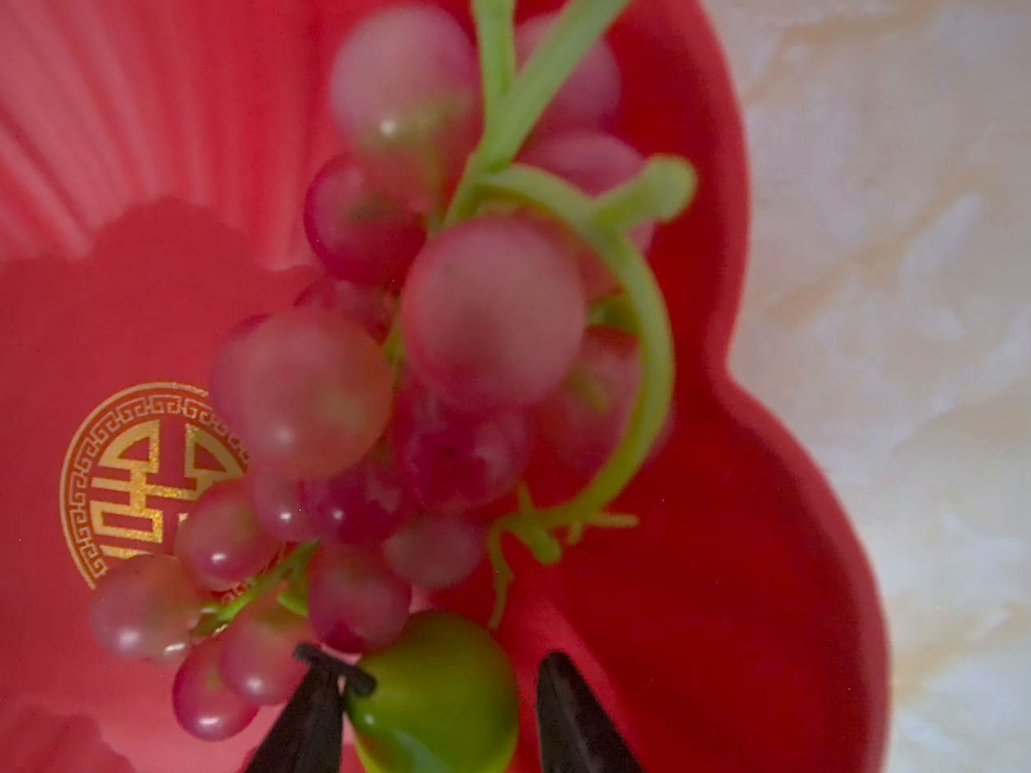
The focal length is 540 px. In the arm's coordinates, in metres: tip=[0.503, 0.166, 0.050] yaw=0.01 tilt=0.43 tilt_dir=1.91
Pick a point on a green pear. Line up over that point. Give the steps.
Green pear: pixel (436, 721)
Where the gripper would land: (432, 686)
Gap right in the picture ≈ 0.002 m
Gap up in the picture ≈ -0.003 m
Picture right, in the arm's axes = (cos(yaw), sin(yaw)) = (cos(0.01), sin(0.01)) = (1.000, 0.010)
Picture up, in the arm's axes = (-sin(yaw), cos(yaw)) = (-0.010, 1.000)
Move = gap right × picture right + gap up × picture up = 0.002 × (1.000, 0.010) + (-0.003) × (-0.010, 1.000) = (0.002, -0.003) m
New position = tip + move = (0.503, 0.166) + (0.002, -0.003) = (0.505, 0.163) m
Distance to move = √(0.002² + (-0.003)²) = 0.004 m
Lined up to begin with (within 0.02 m)? 0.004 < 0.02, so yes
